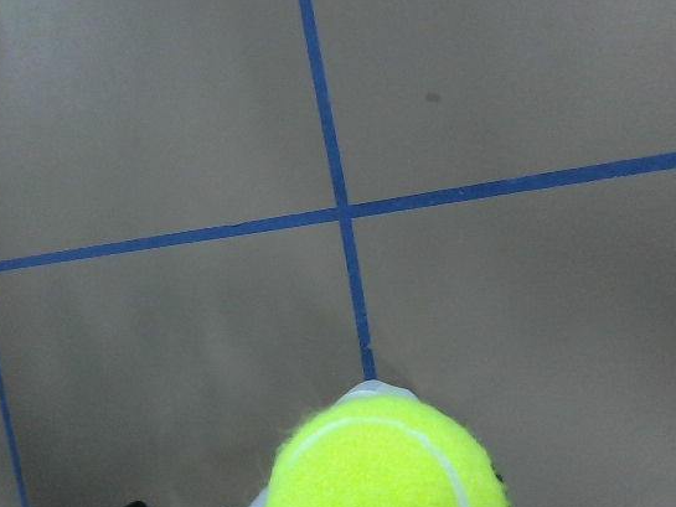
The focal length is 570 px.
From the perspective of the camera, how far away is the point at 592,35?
14.16 inches

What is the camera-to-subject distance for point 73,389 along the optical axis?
548mm

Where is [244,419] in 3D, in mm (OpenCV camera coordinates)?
(-78, 140, 483)

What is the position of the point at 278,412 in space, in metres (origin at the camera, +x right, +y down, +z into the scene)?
(-0.049, 0.131, 0.470)

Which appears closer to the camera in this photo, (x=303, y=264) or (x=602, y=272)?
(x=602, y=272)

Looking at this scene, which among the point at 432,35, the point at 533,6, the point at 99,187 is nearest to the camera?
the point at 533,6

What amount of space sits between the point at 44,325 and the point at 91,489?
165mm

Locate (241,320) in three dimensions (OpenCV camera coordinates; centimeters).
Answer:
(-8.0, 5.5, 47.3)

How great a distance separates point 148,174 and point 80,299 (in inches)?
5.59

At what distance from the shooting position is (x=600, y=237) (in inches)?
14.57

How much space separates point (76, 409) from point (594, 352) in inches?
18.22

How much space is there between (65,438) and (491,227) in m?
0.454

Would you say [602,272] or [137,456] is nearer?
[602,272]

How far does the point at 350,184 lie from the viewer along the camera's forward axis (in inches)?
16.79

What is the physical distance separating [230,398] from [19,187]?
0.944ft

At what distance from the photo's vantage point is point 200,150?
46.9cm

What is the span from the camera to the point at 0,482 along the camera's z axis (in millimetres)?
600

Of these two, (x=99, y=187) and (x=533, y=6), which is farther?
(x=99, y=187)

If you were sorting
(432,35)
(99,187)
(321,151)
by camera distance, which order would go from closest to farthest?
(432,35) < (321,151) < (99,187)

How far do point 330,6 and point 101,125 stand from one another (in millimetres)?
230

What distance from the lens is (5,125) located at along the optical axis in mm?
542

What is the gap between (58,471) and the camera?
56.8 centimetres

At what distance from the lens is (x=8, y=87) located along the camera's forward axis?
1.756 ft
